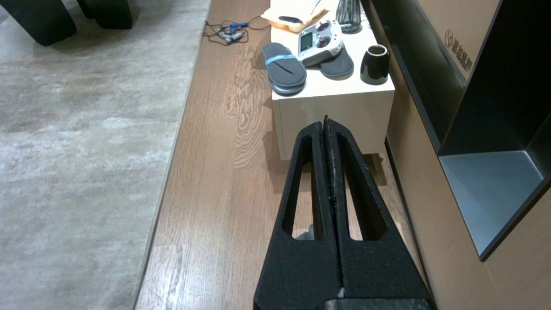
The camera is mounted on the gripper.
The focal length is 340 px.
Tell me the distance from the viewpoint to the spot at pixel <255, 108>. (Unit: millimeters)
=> About 1614mm
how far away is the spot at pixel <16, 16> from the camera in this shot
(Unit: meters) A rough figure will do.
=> About 1.93m
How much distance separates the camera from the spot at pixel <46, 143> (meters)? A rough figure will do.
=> About 1.59m
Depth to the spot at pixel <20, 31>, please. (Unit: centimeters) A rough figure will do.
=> About 230cm
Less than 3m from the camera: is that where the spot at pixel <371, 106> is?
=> Yes
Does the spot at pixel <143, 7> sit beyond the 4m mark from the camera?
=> No
